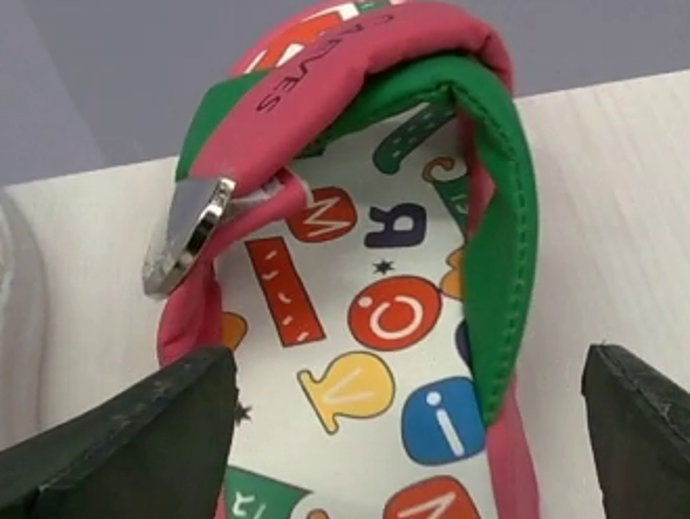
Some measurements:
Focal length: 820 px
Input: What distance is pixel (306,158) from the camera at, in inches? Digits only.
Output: 10.6
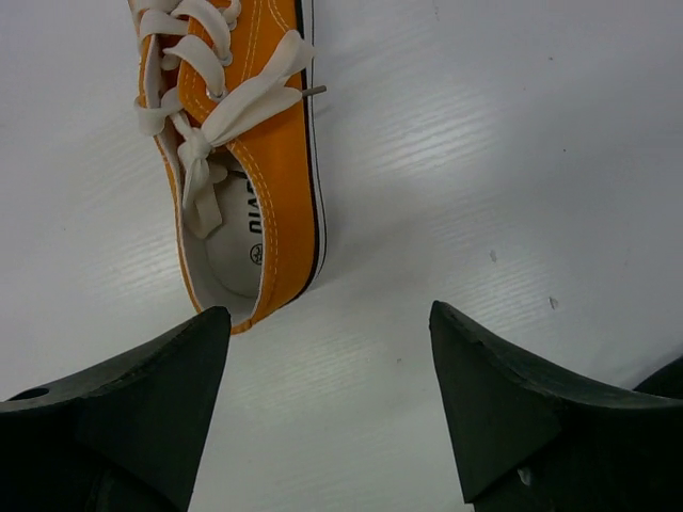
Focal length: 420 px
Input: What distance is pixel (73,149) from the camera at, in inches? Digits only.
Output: 9.5
